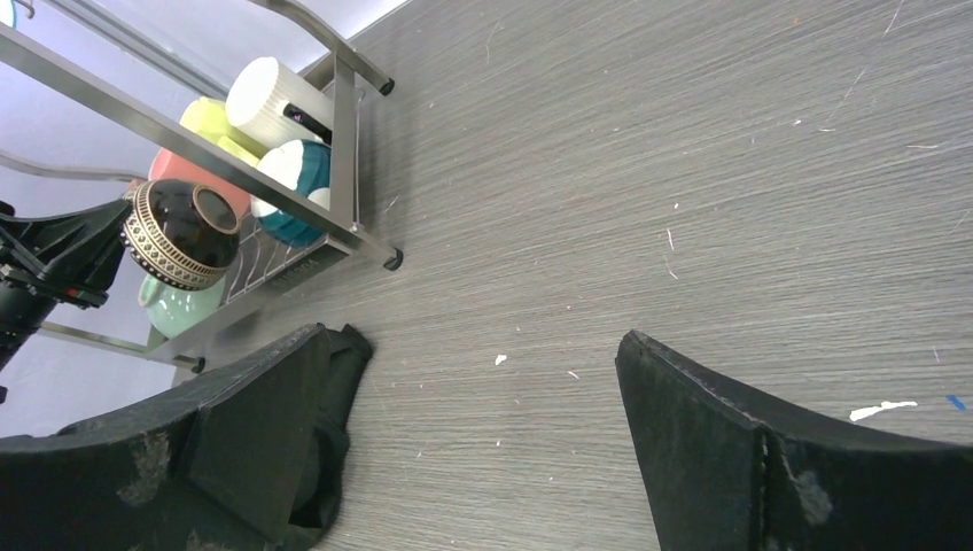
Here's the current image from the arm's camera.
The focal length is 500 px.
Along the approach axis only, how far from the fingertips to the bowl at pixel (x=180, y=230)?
About 227 millimeters
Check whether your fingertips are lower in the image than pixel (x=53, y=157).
Yes
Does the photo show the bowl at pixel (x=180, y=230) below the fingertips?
No
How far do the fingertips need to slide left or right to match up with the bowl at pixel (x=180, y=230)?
Left 256 millimeters
